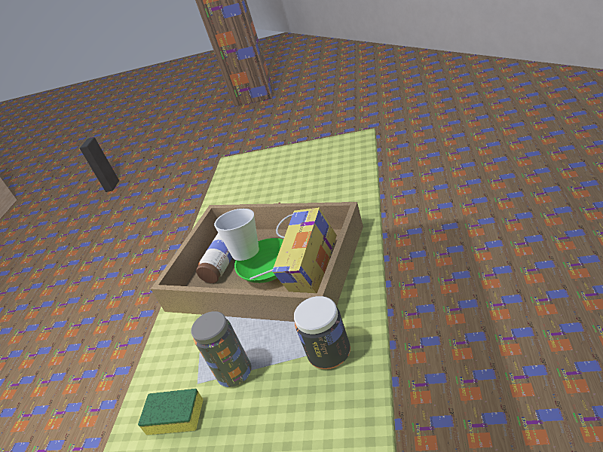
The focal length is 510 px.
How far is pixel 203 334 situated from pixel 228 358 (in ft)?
0.215

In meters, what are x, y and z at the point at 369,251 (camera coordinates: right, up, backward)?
(0.152, -0.056, -1.132)

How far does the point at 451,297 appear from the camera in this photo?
1.935 m

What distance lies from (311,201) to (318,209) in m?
0.280

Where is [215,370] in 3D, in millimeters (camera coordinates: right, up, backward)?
(-153, -257, -904)

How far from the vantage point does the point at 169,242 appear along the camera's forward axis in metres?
2.727

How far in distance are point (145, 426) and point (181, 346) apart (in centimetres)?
19.8

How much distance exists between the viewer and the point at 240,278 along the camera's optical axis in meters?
1.170

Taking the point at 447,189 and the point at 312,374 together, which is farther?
the point at 447,189

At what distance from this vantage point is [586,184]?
2.233 m

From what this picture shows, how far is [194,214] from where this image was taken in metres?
2.892

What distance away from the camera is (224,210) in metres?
1.297

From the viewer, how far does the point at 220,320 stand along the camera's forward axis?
34.61 inches

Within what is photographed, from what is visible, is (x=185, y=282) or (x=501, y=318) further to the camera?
(x=501, y=318)

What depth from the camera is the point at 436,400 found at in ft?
5.328

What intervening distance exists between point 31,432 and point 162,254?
39.69 inches

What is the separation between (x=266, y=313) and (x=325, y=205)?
30.0 cm

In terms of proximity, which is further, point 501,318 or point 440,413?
point 501,318

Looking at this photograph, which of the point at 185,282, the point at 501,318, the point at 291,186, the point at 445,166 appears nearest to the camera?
the point at 185,282

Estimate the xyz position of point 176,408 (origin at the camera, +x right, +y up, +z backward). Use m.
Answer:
(-0.219, -0.321, -0.889)

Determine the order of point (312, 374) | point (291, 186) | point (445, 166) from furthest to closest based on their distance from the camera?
point (445, 166) > point (291, 186) > point (312, 374)

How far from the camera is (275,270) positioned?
1.006 meters

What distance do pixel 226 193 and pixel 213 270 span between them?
0.396m
